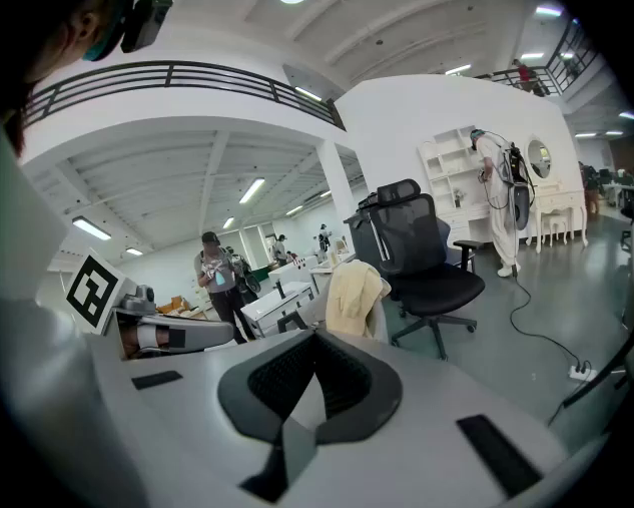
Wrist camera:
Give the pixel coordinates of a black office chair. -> (422,246)
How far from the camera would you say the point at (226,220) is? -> 14.0 feet
